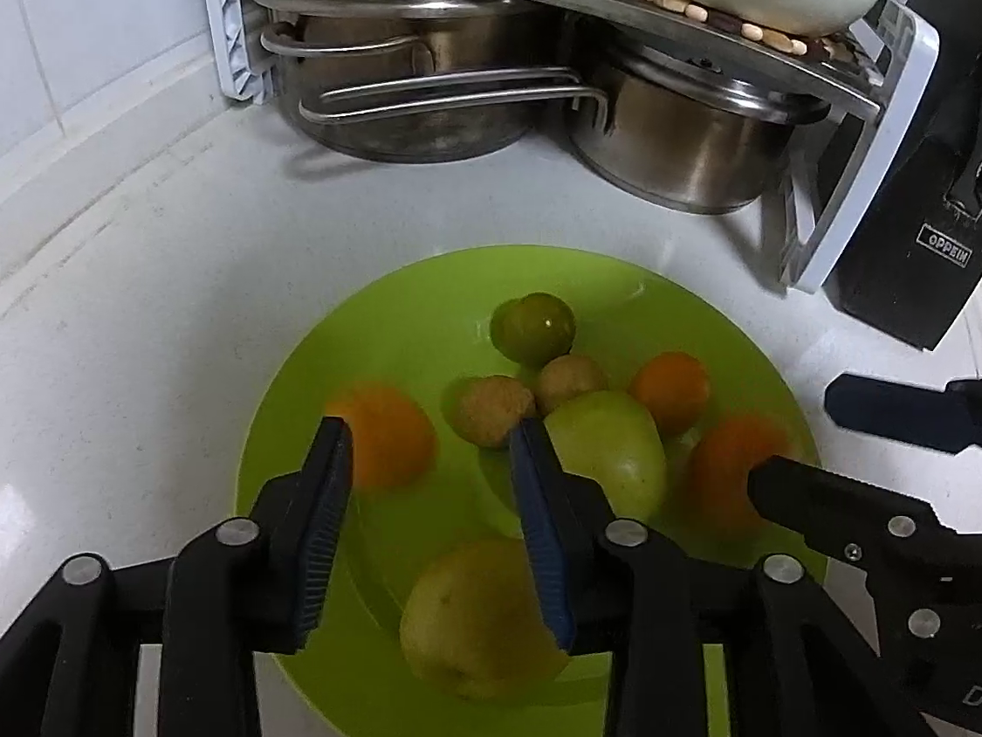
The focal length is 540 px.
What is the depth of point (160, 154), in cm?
32.9
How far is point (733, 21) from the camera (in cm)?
18.1
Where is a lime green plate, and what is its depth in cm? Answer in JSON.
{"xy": [621, 280], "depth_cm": 23.1}
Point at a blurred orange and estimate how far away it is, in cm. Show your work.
Position in the image: (389, 437)
Edge pixels: (364, 382), (405, 486)
Apparent size = sqrt((405 - 364)^2 + (486 - 382)^2) = 112 px
Actual size: about 3.8 cm
Distance from the camera = focal length * actual size / apparent size = 540 * 3.8 / 112 = 18.3 cm
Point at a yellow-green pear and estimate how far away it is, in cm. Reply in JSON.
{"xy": [471, 621], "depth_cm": 11.2}
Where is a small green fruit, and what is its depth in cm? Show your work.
Position in the image: (532, 326)
Edge pixels: (496, 349), (572, 310)
Apparent size = sqrt((572 - 496)^2 + (349 - 310)^2) = 85 px
Actual size: about 3.4 cm
Distance from the camera = focal length * actual size / apparent size = 540 * 3.4 / 85 = 21.6 cm
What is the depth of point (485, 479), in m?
0.183
